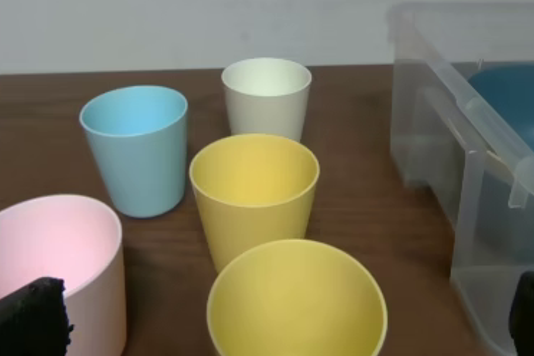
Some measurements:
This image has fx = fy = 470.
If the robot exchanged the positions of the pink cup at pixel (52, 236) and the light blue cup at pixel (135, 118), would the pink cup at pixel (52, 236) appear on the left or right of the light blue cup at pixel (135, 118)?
right
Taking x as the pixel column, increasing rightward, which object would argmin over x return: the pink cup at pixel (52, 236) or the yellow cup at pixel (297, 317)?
the pink cup
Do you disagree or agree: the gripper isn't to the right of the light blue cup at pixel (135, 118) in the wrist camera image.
disagree
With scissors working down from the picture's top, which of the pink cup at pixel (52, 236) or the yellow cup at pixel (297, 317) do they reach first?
the pink cup
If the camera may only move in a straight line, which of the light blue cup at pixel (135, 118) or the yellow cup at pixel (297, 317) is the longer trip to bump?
the light blue cup
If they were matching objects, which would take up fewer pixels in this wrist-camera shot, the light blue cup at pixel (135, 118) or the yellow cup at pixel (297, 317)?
the light blue cup
